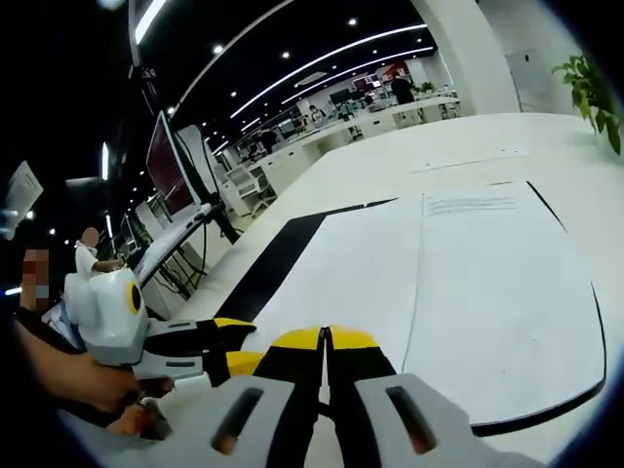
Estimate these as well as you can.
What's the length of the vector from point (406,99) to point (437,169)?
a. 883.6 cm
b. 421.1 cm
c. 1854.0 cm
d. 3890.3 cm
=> b
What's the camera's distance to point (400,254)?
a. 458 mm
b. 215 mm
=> b
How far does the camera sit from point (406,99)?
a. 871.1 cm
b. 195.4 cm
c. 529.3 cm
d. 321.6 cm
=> d
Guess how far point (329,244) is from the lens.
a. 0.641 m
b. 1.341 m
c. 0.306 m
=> c
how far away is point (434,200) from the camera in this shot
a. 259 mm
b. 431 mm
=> a
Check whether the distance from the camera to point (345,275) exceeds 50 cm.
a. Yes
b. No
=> b
